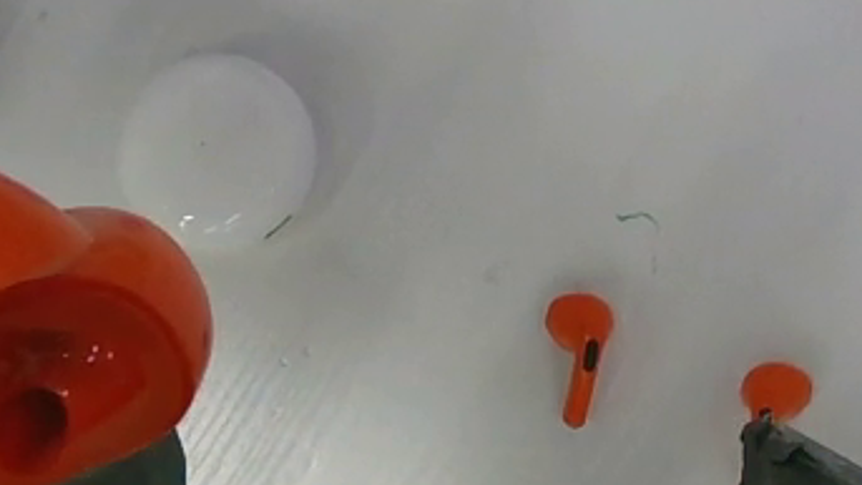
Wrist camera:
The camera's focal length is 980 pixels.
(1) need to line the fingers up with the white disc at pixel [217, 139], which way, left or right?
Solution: left
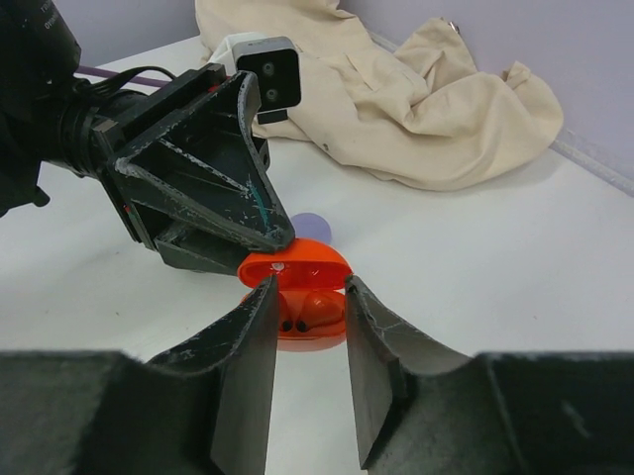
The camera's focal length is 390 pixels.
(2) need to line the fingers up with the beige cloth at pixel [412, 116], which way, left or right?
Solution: right
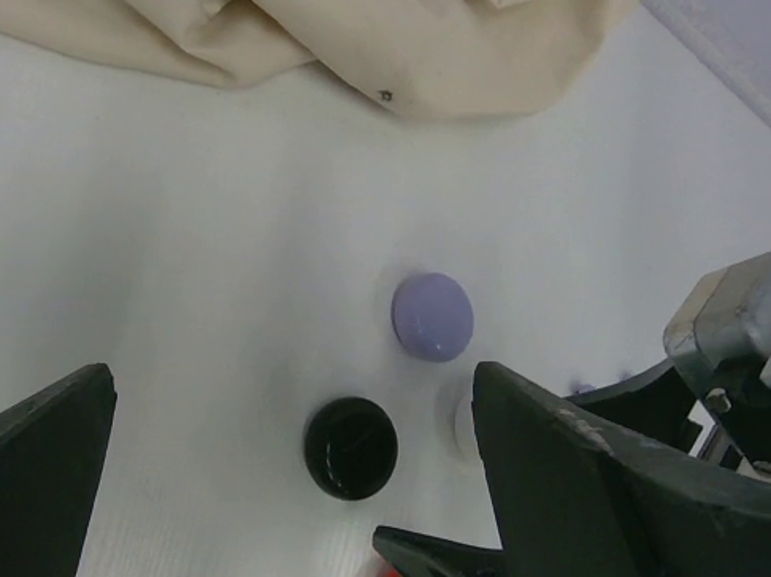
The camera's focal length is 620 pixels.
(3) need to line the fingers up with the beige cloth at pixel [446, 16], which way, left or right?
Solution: right
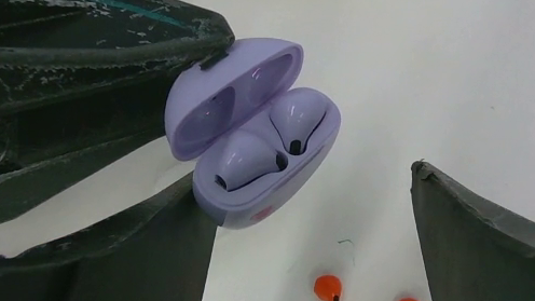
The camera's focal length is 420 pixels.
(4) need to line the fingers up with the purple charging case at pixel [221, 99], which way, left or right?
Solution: left
